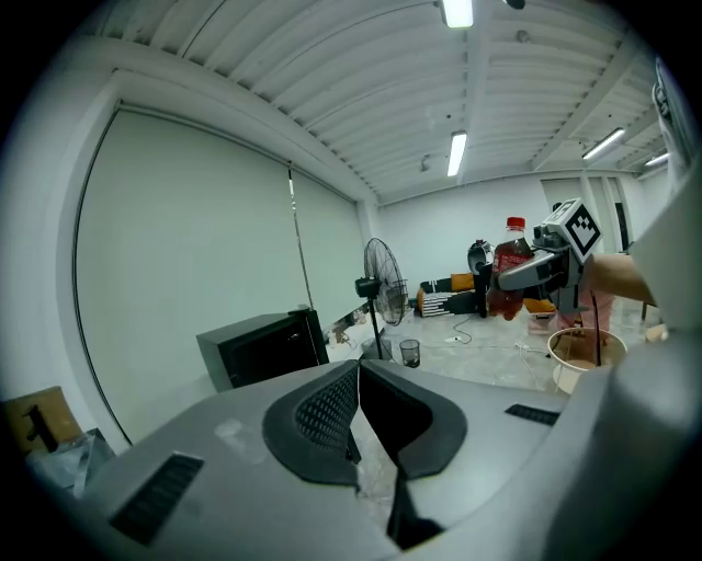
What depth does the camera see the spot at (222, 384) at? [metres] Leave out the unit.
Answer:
0.44
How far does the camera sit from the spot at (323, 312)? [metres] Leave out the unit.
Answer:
1.80
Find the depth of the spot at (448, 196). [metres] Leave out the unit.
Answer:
3.01
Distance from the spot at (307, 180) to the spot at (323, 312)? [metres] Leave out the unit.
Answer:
1.60
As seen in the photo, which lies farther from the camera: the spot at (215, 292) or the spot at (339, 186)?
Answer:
spot at (339, 186)
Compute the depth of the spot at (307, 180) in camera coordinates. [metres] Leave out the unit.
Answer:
1.80
